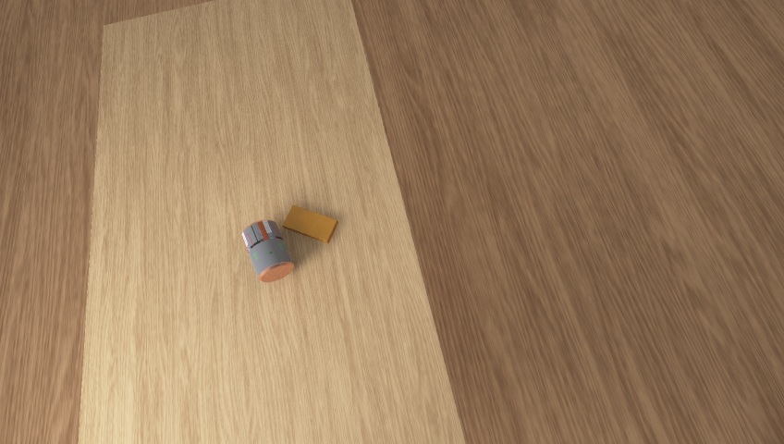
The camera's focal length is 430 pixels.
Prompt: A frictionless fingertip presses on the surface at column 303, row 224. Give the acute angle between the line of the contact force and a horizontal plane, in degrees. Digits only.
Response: 90

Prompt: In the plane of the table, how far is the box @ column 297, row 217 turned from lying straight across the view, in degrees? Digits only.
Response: 21

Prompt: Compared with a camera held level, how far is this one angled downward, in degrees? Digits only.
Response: 67

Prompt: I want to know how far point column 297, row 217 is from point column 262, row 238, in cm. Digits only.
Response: 10.2

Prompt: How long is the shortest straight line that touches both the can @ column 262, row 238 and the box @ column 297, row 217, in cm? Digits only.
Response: 1.2

